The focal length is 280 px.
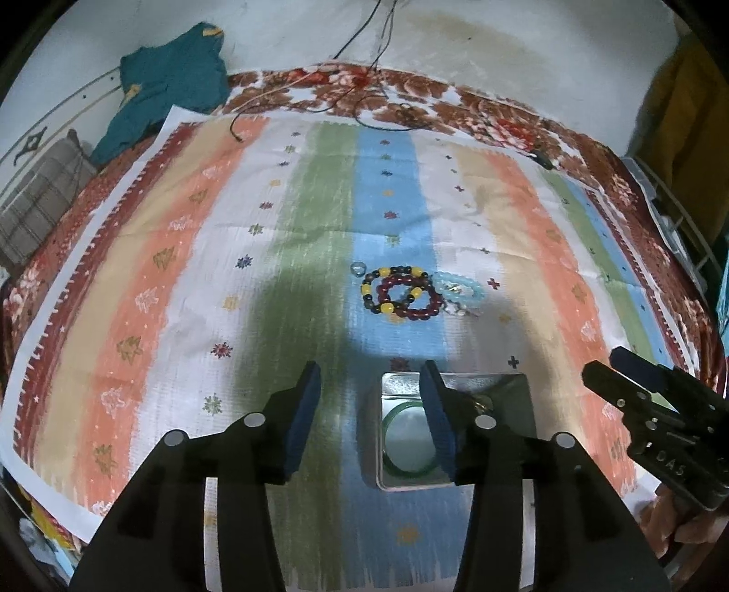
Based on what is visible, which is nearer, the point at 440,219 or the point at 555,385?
the point at 555,385

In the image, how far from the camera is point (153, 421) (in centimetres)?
20.2

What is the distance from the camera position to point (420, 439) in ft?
0.803

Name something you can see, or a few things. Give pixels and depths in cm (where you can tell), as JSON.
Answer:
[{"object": "pale blue bracelet", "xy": [458, 292]}, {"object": "small ring", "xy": [358, 267]}, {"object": "square metal tin", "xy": [510, 386], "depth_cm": 24.0}, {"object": "striped cloth", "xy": [182, 273], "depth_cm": 30.2}, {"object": "wire rack", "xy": [683, 227]}, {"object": "dark red bead bracelet", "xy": [410, 298]}]

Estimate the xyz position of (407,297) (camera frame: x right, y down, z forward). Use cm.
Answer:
(4.6, -0.4, 33.7)

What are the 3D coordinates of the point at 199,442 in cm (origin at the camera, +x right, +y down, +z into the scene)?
(-5.1, 4.3, 6.5)

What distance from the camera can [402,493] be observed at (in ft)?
0.689

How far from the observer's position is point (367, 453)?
224 mm

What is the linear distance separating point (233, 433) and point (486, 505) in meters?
0.071

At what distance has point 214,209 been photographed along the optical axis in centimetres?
37.0

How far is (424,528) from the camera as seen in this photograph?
7.40 inches

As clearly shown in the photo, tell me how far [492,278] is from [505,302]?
4.2cm

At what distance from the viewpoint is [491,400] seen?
0.862 feet

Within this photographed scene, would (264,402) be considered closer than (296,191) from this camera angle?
Yes

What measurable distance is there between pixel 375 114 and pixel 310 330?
0.631 metres

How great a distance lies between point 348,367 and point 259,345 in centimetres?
9.4

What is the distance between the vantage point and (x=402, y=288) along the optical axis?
343 mm

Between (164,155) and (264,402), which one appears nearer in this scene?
(264,402)
